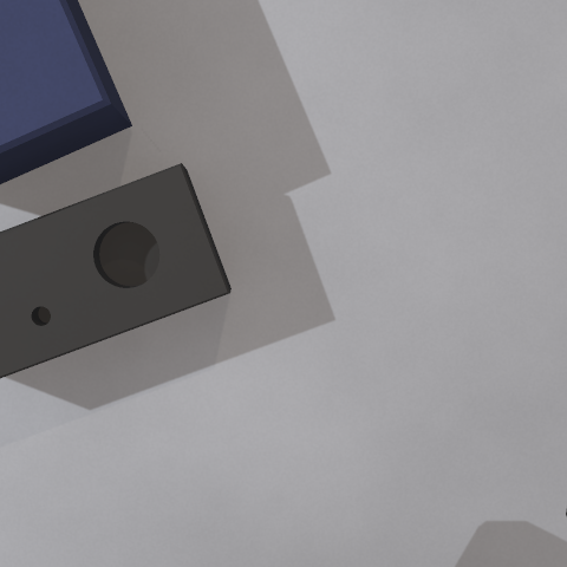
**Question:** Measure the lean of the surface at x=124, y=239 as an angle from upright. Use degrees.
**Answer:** 90

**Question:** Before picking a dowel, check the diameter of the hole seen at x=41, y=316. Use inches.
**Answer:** 0.2

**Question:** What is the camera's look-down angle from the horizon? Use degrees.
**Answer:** 85

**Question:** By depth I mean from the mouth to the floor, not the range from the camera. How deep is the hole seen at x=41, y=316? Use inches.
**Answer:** 0.2

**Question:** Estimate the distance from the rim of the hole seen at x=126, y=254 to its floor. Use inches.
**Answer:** 0.3

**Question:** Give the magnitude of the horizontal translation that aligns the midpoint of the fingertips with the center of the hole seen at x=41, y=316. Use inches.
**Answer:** 2.2

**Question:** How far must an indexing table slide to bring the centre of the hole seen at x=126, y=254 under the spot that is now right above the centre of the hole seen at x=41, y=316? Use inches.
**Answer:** 1.0

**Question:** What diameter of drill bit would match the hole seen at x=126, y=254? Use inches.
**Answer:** 0.6

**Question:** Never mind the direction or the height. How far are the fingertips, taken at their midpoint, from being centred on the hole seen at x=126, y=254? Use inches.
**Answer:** 1.8

